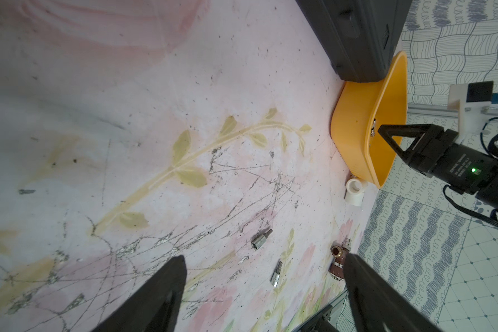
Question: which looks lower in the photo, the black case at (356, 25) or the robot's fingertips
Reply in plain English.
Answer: In the photo, the robot's fingertips appear lower than the black case at (356, 25).

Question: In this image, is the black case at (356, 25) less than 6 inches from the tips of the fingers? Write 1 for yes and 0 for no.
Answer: 0

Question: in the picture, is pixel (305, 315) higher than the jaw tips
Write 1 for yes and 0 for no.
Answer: 0.

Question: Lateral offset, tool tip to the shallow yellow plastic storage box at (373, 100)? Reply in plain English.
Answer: Relative to the jaws, the side-to-side position of the shallow yellow plastic storage box is 6 inches right.

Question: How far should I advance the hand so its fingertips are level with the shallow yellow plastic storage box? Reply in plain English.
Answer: Projected onto the approach axis, the distance from the fingertips to the shallow yellow plastic storage box comes to 8 inches.

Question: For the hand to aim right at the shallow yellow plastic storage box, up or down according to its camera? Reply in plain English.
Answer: From the wrist cam's viewpoint, getting the tool on the shallow yellow plastic storage box means going up.

